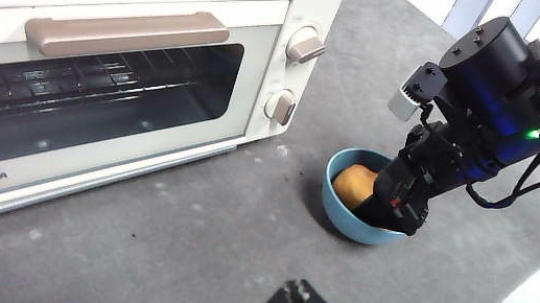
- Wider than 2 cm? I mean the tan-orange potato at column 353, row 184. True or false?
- true
